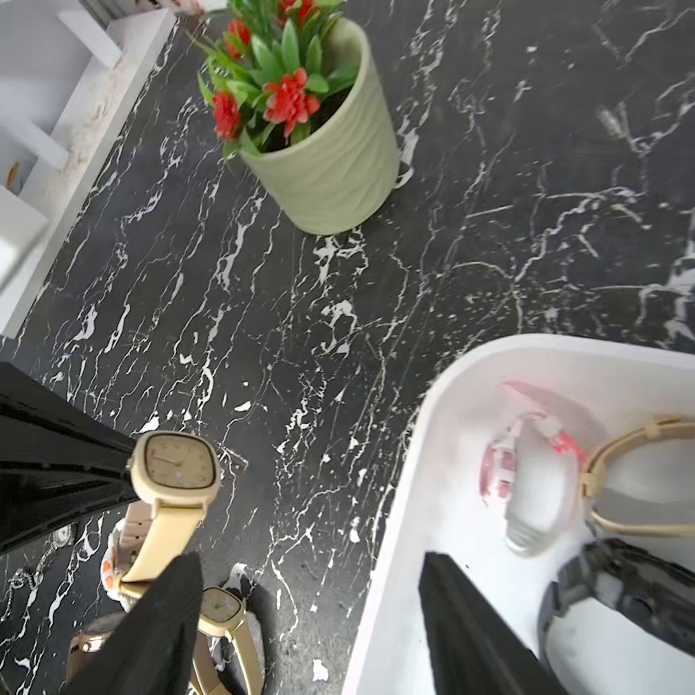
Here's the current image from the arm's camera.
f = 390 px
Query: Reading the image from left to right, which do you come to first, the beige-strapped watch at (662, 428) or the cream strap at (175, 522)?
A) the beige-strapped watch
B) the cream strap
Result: B
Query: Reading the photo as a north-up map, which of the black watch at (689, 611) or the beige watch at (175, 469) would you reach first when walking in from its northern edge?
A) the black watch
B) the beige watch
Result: B
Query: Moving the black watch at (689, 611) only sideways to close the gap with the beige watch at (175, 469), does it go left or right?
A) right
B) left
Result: B
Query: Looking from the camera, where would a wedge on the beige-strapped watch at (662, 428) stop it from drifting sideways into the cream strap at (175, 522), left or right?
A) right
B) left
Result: B
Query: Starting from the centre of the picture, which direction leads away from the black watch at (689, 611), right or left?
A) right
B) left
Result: B
